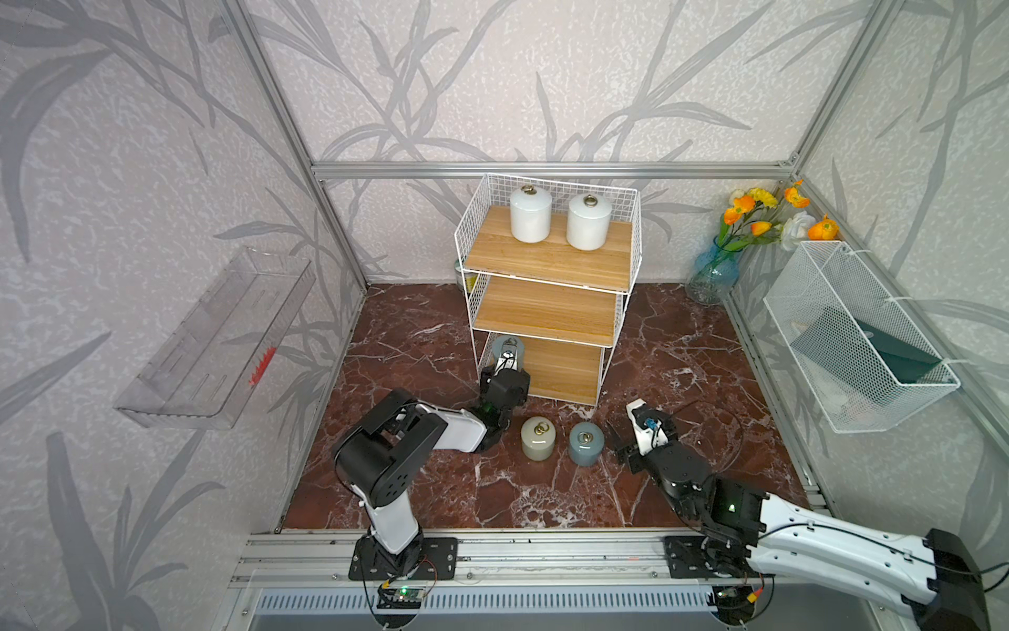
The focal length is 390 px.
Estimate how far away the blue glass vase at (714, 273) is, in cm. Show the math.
Edges: (699, 303), (729, 243)
Physical size ≈ 19.9 cm
Size in pixels = √((729 − 699)² + (303 − 243)²) = 67 px
Depth = focal length × physical size / size in pixels = 390 × 19.9 / 67 = 115.8 cm
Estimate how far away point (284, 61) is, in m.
0.796
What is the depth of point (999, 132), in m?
0.567
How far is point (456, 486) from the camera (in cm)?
84.3
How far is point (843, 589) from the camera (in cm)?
54.5
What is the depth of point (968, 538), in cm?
60.5
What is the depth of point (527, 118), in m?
0.891
